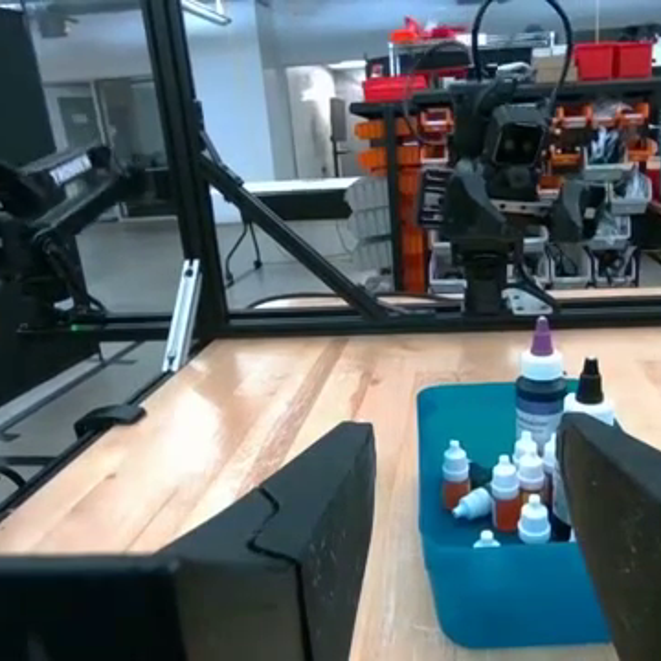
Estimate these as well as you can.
From the wrist cam's viewpoint, getting the tool on the white cap @ (533, 513) means going down.
Between the taller purple-tipped bottle and the tray @ (502, 612), the end effector is closest to the tray.
The white cap @ (533, 513) is positioned to the gripper's right.
The forward offset of the white cap @ (533, 513) from the gripper's fingertips along the approach axis is 19.2 cm.
